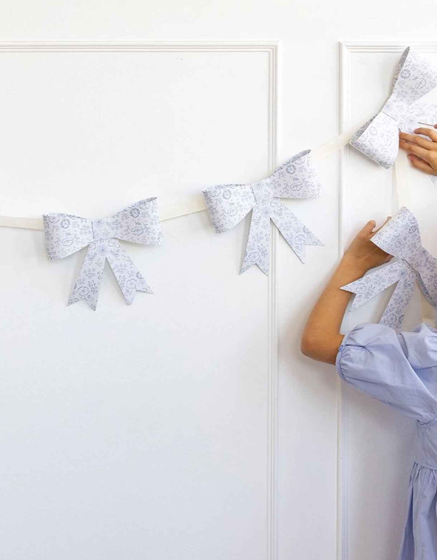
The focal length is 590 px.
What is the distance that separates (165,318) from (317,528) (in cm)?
55

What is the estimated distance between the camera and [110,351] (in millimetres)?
1250

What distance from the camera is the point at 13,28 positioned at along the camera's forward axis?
1.26 m

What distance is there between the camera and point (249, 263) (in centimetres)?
124

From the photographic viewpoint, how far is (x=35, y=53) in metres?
1.25

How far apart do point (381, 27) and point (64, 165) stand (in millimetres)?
722

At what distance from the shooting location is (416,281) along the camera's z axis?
4.04 feet

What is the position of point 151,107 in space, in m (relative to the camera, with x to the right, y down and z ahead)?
(-0.14, -0.36, 1.25)

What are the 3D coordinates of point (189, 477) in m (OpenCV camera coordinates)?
(-0.06, 0.42, 1.24)

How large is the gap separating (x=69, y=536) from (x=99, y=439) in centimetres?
22

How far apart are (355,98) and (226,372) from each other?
64 centimetres

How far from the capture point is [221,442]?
1.24 m

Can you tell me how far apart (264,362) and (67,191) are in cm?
55

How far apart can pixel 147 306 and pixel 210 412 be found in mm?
263

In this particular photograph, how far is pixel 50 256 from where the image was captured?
1224 mm

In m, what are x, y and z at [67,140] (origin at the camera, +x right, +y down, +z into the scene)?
(-0.32, -0.29, 1.26)

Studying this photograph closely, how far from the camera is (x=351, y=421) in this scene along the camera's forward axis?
1.24 m

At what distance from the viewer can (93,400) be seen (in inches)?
49.2
